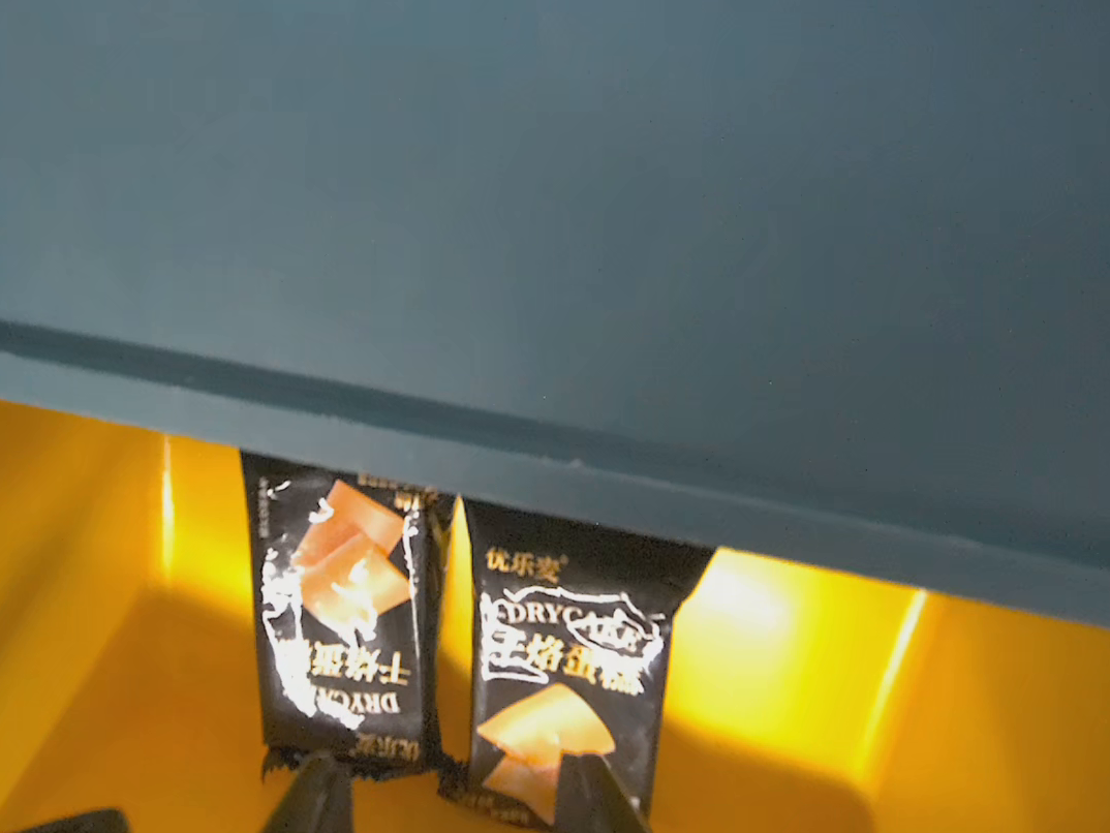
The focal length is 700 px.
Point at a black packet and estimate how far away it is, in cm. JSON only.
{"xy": [342, 530], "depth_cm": 15.4}
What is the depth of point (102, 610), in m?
0.164
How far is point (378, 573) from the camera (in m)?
0.154
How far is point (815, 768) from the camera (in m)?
0.160
